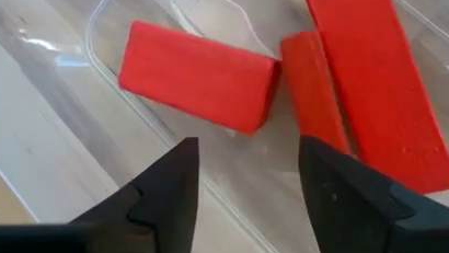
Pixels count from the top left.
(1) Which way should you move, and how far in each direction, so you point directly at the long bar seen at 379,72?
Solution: 4.8 cm right; 1.6 cm up
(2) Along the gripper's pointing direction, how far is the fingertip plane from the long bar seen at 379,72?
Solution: 2.8 cm
